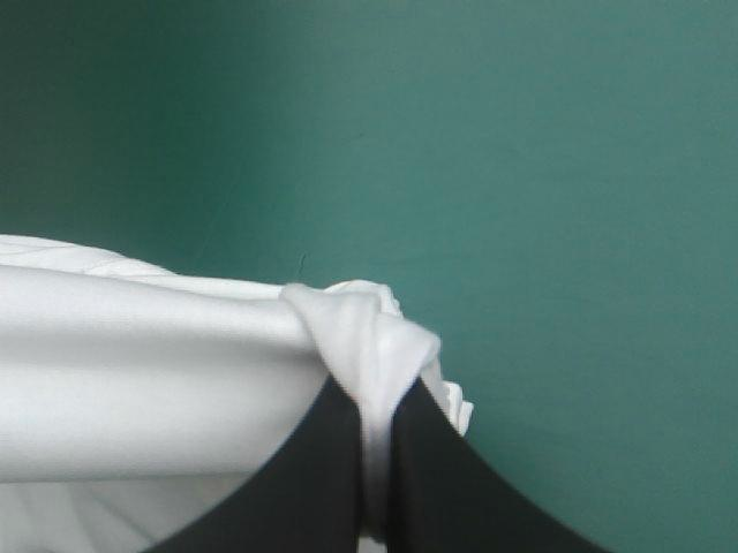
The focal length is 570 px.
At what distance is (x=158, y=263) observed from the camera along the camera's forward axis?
24.5 cm

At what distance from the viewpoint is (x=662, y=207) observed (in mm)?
236

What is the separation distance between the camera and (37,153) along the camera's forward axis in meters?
0.263

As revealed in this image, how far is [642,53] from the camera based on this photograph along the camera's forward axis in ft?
0.837

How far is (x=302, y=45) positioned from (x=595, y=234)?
157 mm

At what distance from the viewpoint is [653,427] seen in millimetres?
214

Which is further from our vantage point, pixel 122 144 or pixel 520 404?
pixel 122 144

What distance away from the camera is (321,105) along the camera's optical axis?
0.852 ft

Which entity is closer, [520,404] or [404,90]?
[520,404]

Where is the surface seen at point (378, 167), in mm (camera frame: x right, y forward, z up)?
(5, 250, 36)

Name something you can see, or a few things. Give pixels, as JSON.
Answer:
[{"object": "T-shirt", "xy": [138, 379]}]

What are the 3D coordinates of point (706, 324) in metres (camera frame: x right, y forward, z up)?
(0.131, 0.222, -0.029)

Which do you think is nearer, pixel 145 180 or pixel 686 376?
pixel 686 376

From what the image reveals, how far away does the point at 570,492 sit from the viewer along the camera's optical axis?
21.0cm

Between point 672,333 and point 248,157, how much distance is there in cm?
19.0

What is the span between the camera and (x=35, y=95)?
0.271 metres

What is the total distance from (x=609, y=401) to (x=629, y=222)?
0.073 meters

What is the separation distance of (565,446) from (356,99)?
0.169 meters
